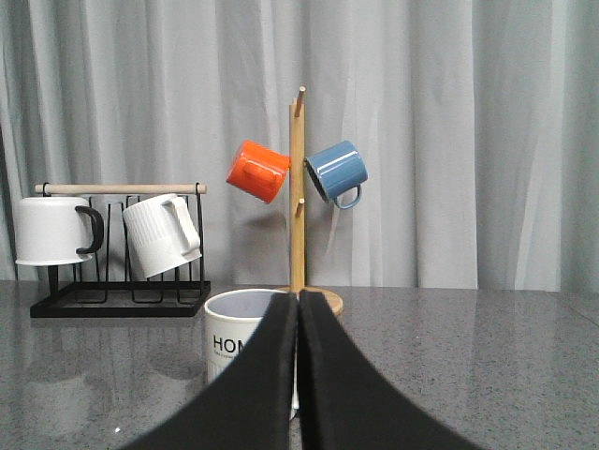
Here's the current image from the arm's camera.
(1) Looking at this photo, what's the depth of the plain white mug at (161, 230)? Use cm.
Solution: about 62.7 centimeters
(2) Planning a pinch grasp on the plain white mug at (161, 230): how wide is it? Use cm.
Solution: about 8.7 centimeters
